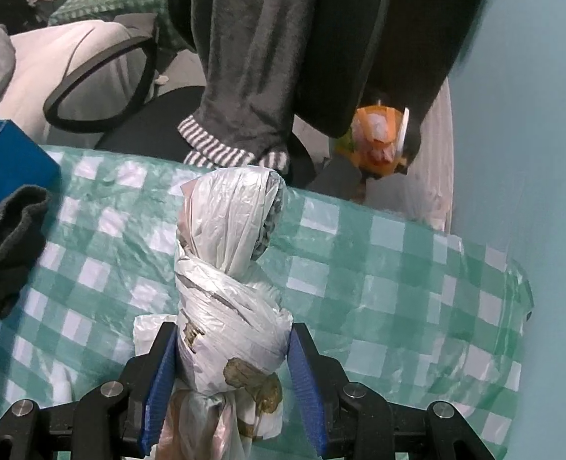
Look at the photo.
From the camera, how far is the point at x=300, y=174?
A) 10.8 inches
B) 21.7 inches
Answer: B
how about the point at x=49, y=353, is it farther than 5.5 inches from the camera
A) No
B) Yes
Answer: B
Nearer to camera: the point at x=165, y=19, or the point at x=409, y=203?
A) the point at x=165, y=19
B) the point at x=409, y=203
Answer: B
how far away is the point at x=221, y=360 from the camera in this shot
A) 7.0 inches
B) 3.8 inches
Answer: B
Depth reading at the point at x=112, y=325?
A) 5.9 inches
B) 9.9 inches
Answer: B
